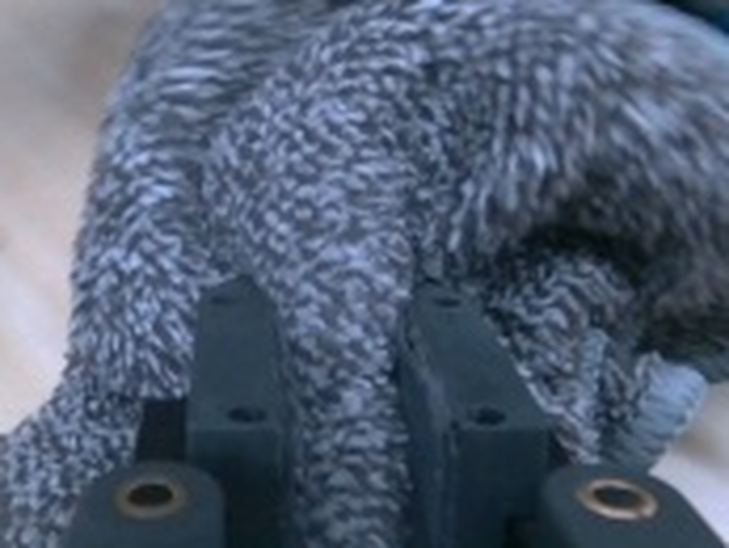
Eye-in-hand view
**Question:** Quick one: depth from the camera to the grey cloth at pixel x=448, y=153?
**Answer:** Its depth is about 10.7 cm.

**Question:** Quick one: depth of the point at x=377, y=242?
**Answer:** Its depth is about 10.0 cm.

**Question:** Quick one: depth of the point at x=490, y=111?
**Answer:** Its depth is about 10.4 cm.

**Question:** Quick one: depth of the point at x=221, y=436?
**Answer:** Its depth is about 7.5 cm.

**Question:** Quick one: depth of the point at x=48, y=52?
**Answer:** Its depth is about 21.4 cm.

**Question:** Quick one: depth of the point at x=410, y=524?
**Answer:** Its depth is about 8.7 cm.

